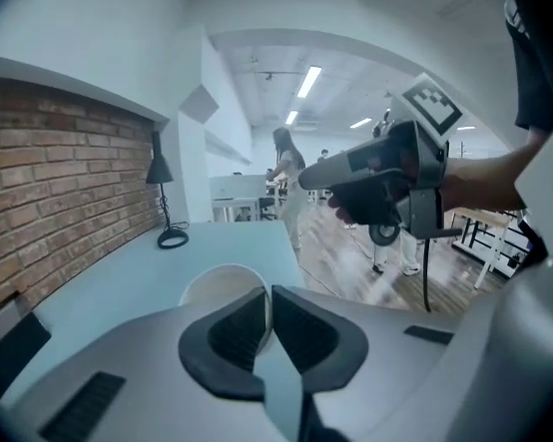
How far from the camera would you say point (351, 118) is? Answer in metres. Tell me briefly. I'd say 4.66m.
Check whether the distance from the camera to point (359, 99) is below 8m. yes
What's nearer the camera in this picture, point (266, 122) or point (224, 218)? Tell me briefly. It's point (224, 218).
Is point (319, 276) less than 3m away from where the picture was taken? yes
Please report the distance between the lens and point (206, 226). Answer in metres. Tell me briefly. Looks like 0.82m.
